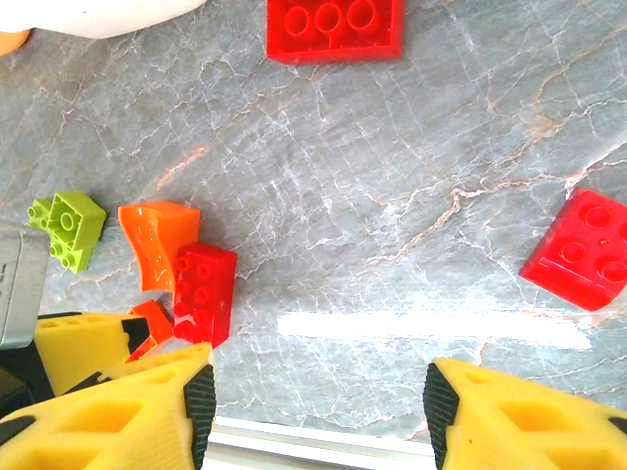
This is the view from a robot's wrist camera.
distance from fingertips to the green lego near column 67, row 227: 264 mm
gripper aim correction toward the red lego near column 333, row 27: Right 7 mm, then up 80 mm
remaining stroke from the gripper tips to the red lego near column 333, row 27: 131 mm
